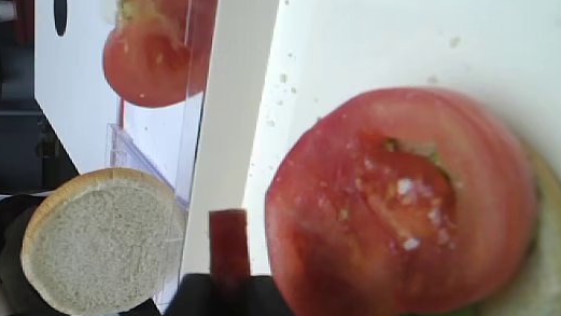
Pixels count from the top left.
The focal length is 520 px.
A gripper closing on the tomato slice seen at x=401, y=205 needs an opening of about 6 cm.
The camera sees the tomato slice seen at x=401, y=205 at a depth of 13 cm.
